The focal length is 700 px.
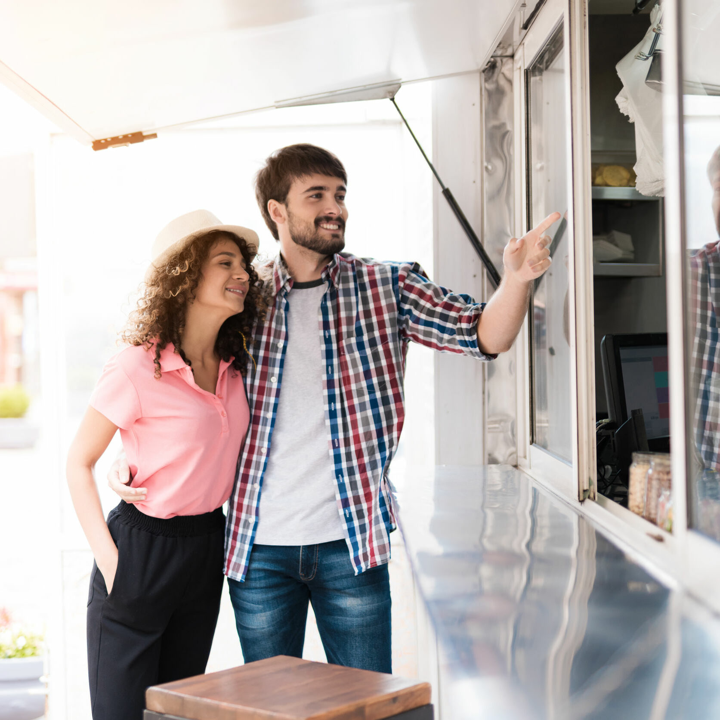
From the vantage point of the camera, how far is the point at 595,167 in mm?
2242

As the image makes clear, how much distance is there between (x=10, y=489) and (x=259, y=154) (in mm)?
1833

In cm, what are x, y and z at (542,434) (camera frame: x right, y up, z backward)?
(59, -24, -223)

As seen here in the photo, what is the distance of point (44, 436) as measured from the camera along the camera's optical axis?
9.61ft

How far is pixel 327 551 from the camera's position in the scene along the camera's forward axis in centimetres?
178

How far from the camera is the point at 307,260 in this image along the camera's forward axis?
1962 millimetres

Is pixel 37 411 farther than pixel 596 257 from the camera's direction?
Yes

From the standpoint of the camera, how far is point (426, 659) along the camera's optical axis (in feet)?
8.36

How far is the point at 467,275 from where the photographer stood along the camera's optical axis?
2.47 m

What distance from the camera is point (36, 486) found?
10.0ft

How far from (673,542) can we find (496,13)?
1.41 meters

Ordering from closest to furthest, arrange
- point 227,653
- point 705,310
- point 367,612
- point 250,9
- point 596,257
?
point 705,310 → point 250,9 → point 367,612 → point 596,257 → point 227,653

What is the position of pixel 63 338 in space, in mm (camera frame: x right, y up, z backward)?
(-1258, 89, -2955)

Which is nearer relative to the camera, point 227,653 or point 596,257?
point 596,257

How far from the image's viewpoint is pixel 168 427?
171cm

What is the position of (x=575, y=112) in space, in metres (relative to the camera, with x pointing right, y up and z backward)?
(0.53, 0.61, -1.72)

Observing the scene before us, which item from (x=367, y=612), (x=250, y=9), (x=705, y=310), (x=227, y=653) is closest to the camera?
(x=705, y=310)

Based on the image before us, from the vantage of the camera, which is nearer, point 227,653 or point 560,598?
point 560,598

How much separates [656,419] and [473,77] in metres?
1.34

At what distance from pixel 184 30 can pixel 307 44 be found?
36cm

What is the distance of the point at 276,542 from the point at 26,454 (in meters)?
2.28

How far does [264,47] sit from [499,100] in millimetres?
1013

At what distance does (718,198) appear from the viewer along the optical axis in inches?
44.8
